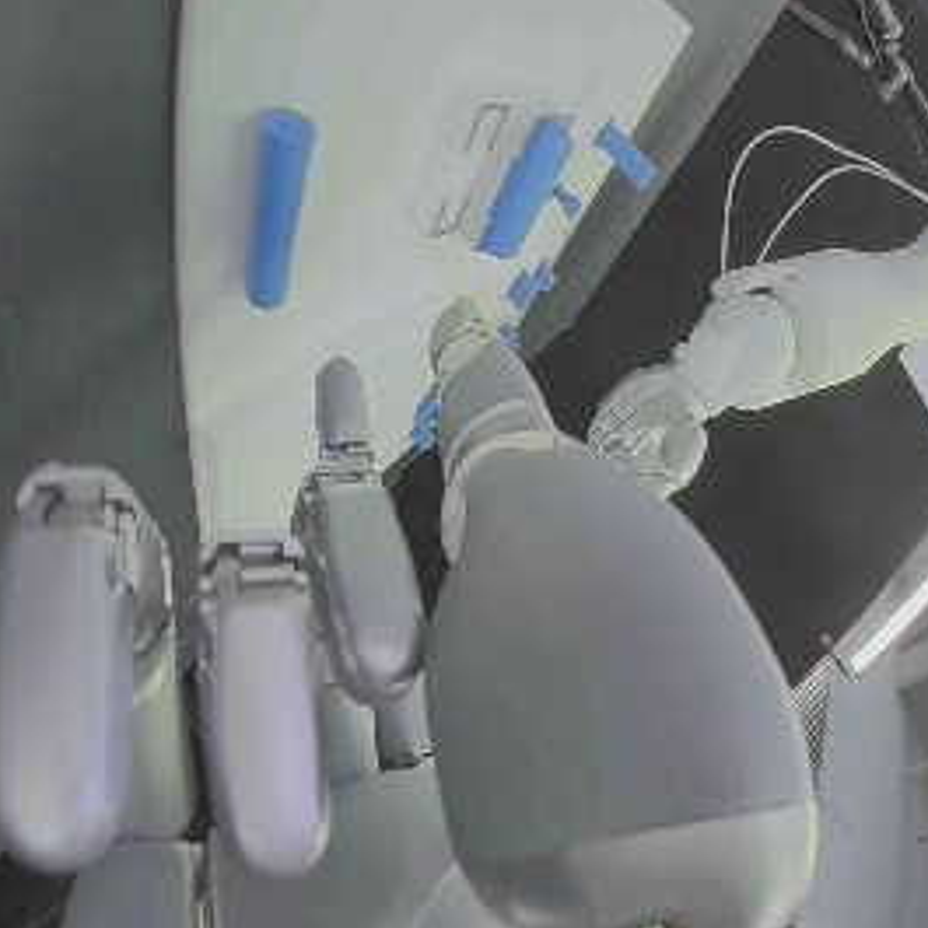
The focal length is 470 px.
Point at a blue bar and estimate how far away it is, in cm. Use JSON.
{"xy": [285, 138], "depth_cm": 10.4}
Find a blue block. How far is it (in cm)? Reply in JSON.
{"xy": [611, 138], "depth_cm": 27.3}
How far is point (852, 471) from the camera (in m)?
0.888
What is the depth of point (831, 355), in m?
0.361
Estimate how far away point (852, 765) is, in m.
1.675
